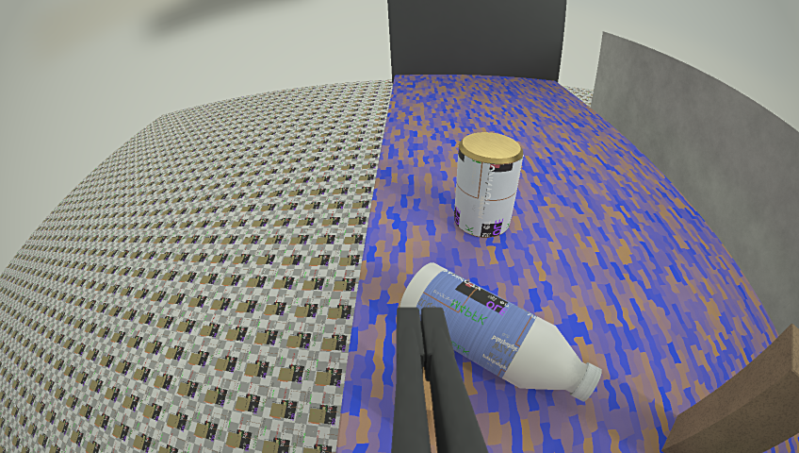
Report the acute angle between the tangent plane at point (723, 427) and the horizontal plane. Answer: 90 degrees
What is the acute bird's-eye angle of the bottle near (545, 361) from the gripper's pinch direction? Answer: 39 degrees
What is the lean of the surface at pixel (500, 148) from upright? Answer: 90 degrees
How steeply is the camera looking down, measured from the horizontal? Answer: 40 degrees
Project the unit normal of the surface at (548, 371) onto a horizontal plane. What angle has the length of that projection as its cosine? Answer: 39 degrees
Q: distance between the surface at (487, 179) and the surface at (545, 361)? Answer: 193 mm
